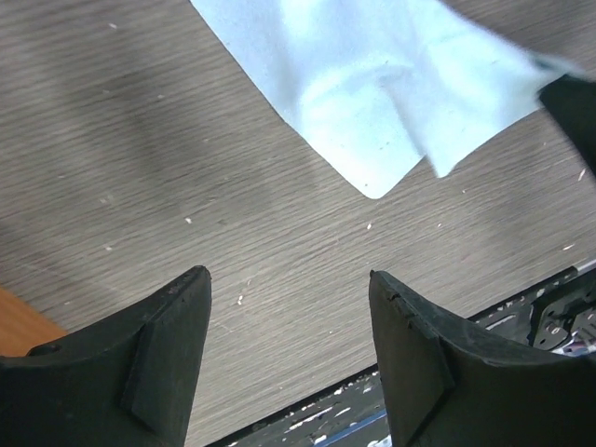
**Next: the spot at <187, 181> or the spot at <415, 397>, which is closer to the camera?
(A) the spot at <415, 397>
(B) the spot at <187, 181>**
A

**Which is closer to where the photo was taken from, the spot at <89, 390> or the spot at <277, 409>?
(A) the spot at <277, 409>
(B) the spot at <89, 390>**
B

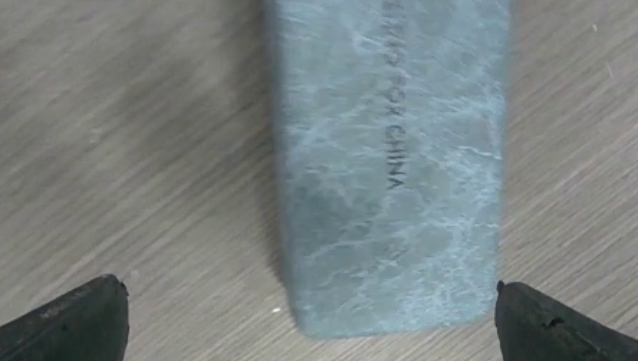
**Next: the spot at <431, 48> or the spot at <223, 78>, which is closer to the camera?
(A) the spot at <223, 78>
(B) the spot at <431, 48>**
B

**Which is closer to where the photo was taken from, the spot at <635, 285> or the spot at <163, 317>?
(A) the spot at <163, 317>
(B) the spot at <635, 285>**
A

